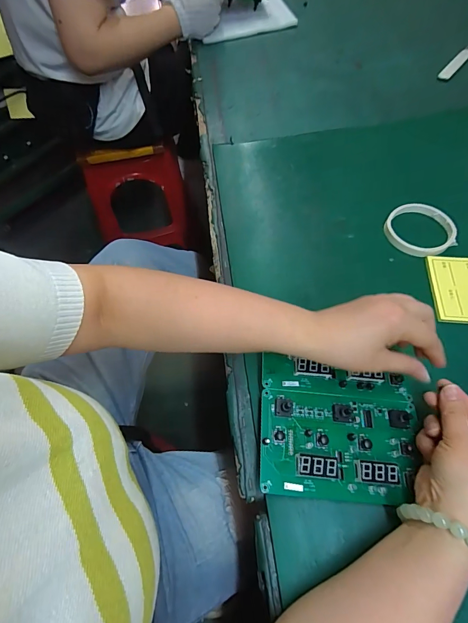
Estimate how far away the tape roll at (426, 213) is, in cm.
48.6
